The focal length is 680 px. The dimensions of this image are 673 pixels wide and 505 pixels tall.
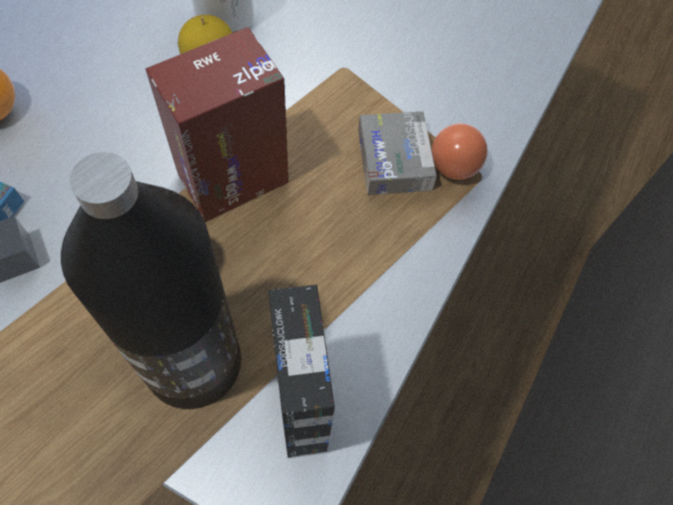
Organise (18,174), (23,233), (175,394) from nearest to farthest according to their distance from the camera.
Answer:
1. (175,394)
2. (23,233)
3. (18,174)

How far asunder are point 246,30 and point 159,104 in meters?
0.098

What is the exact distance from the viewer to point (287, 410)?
0.434 m

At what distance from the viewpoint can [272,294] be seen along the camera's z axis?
1.536 feet

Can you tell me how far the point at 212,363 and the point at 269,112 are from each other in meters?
0.219

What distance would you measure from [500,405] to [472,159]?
92.3 centimetres

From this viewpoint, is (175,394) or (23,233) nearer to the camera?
(175,394)

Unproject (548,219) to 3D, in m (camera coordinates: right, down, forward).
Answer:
(0.519, -0.082, 1.671)

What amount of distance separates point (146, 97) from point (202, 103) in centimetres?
23.2

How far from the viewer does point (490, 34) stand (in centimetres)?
80.7

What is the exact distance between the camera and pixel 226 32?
728 millimetres

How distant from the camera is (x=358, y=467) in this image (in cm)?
58.5

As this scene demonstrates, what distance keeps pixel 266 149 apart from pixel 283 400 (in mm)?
273

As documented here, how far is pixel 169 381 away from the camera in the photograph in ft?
1.694

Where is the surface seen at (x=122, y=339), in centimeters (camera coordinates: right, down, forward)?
(-13.7, 5.6, 43.5)

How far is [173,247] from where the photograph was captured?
0.382 meters

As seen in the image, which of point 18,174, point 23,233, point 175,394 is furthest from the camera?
point 18,174

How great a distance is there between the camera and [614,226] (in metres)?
1.476

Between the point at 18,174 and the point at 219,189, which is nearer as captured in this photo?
the point at 219,189

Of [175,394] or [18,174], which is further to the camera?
[18,174]

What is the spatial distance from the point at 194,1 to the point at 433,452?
1025 millimetres

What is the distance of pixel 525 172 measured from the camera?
1.729m

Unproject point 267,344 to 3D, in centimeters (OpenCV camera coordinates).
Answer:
(-6.3, 8.5, 62.8)
